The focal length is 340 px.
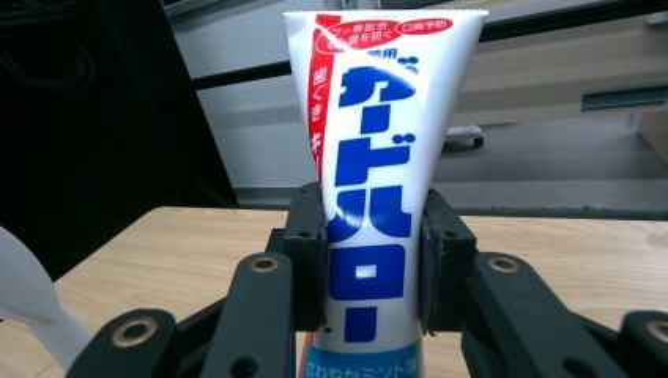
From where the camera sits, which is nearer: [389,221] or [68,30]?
[389,221]

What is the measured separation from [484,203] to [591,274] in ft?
3.567

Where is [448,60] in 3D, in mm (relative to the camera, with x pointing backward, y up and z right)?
(-86, 32, 29)

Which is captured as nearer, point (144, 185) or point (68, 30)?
point (68, 30)

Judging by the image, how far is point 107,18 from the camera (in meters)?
1.068

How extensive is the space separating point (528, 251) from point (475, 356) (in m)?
0.308

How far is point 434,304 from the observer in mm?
76

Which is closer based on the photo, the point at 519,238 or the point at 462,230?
the point at 462,230

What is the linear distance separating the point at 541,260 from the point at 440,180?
1245 mm

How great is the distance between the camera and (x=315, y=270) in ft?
0.243

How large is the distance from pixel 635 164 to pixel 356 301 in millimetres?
1686

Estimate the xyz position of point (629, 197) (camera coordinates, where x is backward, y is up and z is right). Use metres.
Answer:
(-1.162, -0.031, 1.012)

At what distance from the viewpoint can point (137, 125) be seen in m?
1.277

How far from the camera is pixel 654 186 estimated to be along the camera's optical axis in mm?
1178

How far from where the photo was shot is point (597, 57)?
1.008 m

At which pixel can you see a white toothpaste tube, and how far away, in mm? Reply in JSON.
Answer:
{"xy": [377, 197], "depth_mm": 84}

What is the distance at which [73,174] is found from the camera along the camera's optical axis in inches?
43.89

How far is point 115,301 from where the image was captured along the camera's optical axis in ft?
1.335
